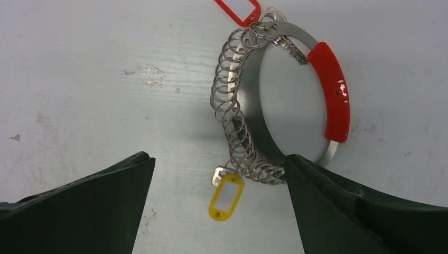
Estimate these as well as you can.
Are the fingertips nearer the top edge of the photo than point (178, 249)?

yes

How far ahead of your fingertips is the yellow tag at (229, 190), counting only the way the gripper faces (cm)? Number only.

0.9

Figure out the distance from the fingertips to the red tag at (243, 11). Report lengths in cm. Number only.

11.4

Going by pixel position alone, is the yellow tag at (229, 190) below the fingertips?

yes

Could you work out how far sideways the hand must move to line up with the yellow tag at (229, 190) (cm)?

right by 1.0

